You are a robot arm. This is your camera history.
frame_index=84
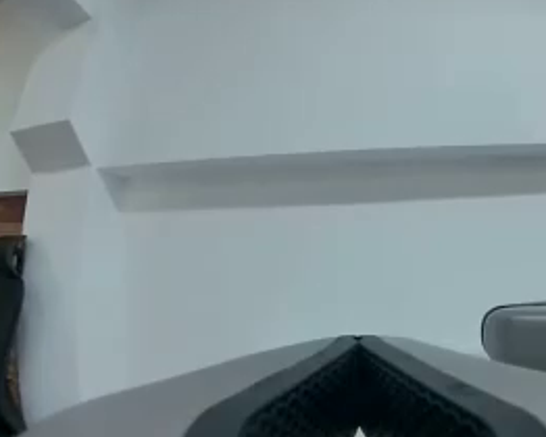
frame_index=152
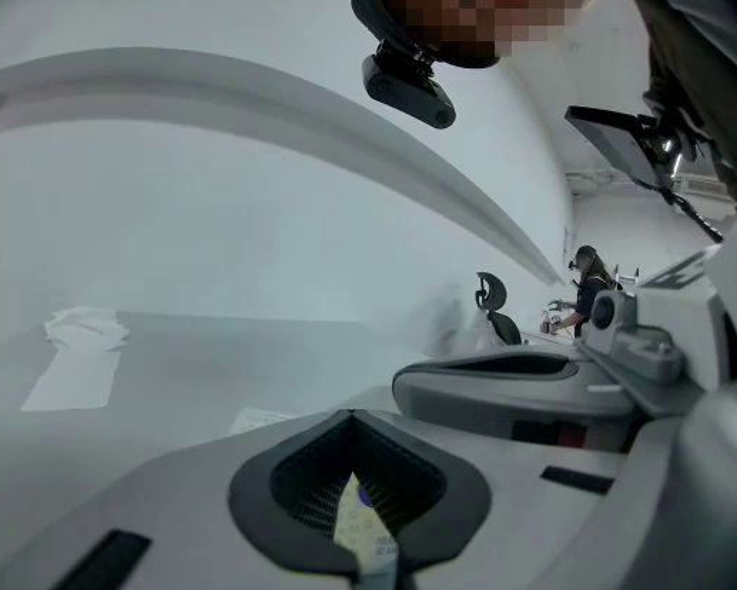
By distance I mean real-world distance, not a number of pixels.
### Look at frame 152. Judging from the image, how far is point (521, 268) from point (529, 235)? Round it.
44 cm

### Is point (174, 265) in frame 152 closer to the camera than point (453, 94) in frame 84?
yes

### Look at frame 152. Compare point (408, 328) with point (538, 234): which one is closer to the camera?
point (408, 328)

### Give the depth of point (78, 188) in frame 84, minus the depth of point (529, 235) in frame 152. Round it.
-25 cm

